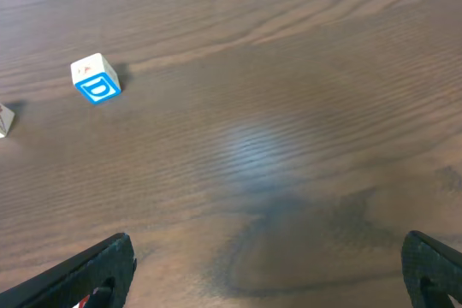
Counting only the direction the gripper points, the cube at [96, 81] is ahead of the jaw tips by 18.5 centimeters.
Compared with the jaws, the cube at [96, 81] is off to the left.
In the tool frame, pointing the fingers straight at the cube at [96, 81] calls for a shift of 15.5 centimeters left and 2.5 centimeters up.
